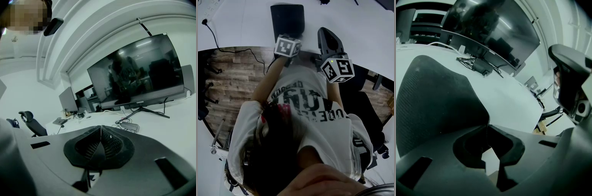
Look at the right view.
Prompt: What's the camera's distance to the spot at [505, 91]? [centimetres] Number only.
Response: 29.5

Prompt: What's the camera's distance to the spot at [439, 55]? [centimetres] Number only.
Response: 15.2

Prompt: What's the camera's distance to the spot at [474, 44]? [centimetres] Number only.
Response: 23.0

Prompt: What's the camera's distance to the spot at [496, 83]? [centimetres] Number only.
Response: 29.0

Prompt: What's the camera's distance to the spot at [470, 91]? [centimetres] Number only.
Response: 14.6

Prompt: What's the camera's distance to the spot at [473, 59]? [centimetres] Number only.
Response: 29.4

